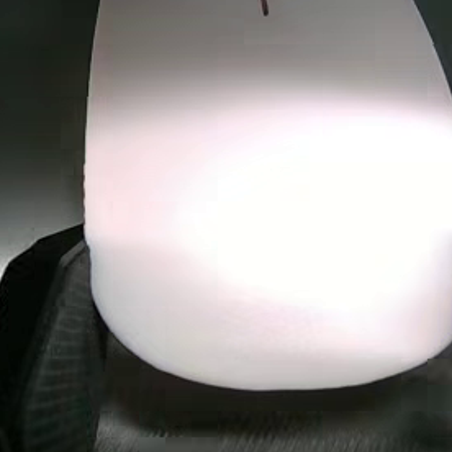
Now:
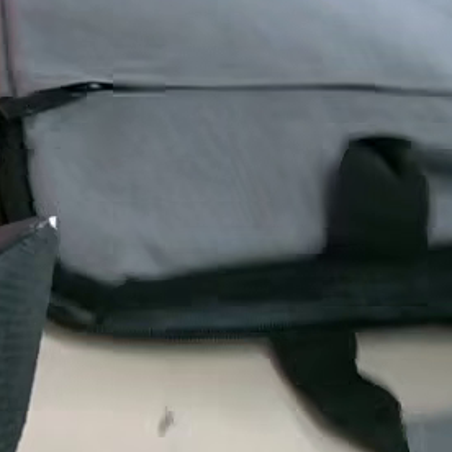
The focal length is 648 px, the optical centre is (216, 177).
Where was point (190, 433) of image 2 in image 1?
out of view
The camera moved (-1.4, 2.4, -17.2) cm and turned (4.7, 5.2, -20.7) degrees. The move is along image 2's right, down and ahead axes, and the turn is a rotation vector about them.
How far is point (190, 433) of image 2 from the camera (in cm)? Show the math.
Match in image 1: out of view, so can't triangulate
Depth ≈ 20.3 cm
